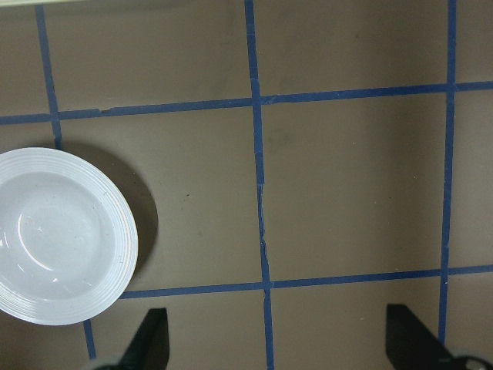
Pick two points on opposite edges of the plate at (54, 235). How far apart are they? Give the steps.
Physical span: about 21.4 cm
Edges: (68, 153), (68, 324)
Span in the image = 324 - 153 = 171 px
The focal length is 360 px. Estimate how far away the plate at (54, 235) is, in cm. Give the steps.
Depth = focal length * physical span / span in the image = 360 * 21.4 / 171 = 45.1 cm
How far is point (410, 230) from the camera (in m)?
0.467
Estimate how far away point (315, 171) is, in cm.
45.2
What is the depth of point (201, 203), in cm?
45.7
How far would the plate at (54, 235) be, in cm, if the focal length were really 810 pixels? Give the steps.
Depth = focal length * physical span / span in the image = 810 * 21.4 / 171 = 101.4 cm
